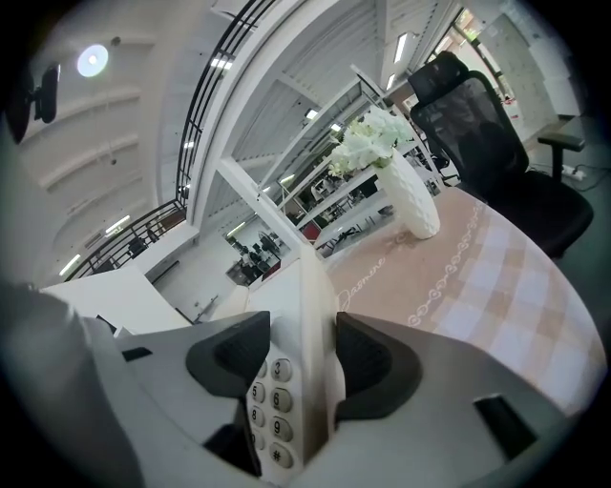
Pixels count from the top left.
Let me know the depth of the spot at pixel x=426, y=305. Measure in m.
0.16
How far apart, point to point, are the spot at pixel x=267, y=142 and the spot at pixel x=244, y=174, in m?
1.50
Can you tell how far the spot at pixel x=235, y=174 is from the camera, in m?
1.95
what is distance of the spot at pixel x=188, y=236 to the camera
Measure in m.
3.27
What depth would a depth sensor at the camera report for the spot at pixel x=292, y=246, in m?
2.34
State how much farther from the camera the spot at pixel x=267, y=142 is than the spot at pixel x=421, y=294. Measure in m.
2.72
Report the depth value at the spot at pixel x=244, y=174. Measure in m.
2.07
